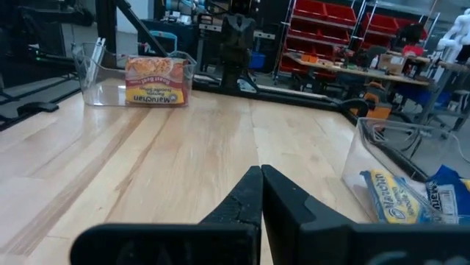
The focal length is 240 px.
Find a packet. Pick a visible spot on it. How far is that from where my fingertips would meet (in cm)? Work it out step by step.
Where the fingertips would meet: pixel (259, 174), depth: about 10.9 cm
Packet: pixel (157, 87), depth: about 52.1 cm
Forward = object depth - fingertip depth = 52.1 - 10.9 = 41.2 cm
Right of the fingertips: about -18.4 cm
Down from the fingertips: about -12.0 cm
Straight-line distance = sqrt(forward^2 + right^2 + down^2) = sqrt(41.2^2 + (-18.4)^2 + (-12.0)^2) = 46.7 cm
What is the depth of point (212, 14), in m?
0.51
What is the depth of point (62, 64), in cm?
68.1
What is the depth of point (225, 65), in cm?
69.5
